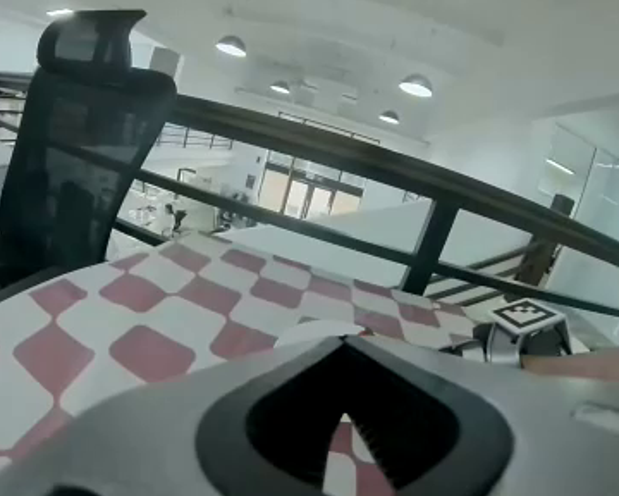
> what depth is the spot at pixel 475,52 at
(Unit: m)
2.995
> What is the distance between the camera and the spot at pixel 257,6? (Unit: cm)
346.7
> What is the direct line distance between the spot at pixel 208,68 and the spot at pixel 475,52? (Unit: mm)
5487
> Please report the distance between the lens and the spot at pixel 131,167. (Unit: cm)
46.7
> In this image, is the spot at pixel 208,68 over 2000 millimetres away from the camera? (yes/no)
yes
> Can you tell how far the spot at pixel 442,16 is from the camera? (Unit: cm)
261.3
